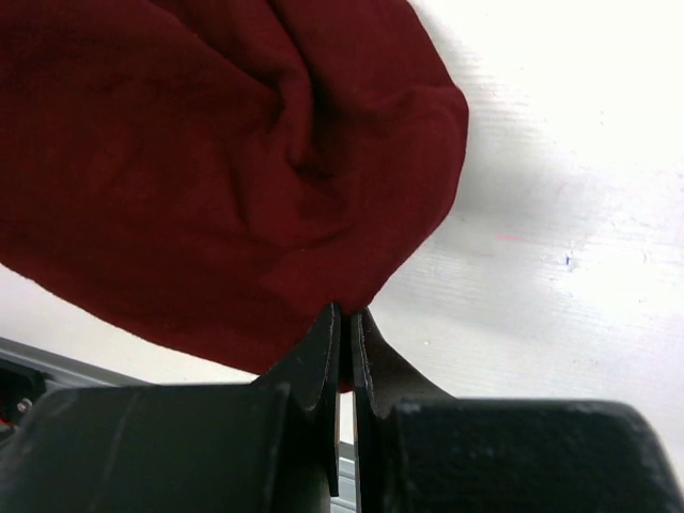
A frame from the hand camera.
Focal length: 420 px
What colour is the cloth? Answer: The cloth is dark red.
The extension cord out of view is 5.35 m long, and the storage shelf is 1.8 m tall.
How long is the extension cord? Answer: 5.35 m
Report the point-to-point distance between the surface at (523,341) and the cloth at (214,160). A rough figure will do. Answer: Roughly 20 cm.
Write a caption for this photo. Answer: A black gripper pinches the edge of a piece of fabric over a white surface.
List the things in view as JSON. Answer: ["dark red cloth", "black gripper fingers", "white surface", "metal rail"]
